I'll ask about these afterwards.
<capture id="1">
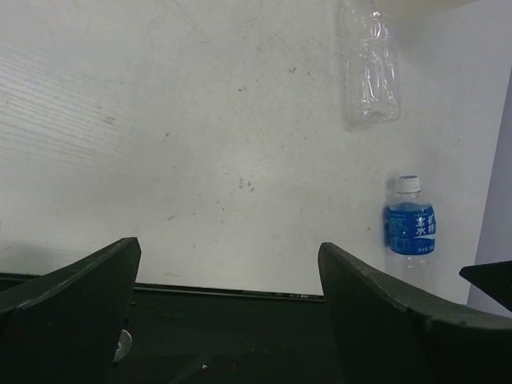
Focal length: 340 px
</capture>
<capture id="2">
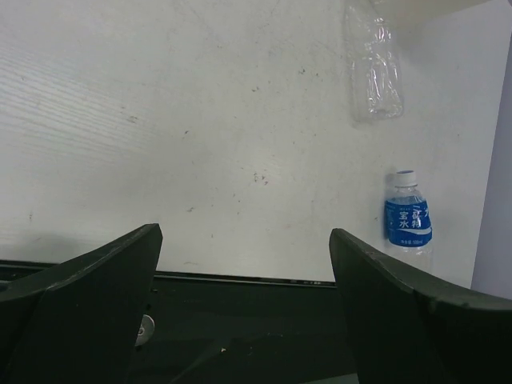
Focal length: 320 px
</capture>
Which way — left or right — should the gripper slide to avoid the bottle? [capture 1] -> left
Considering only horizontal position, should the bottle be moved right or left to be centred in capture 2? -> left
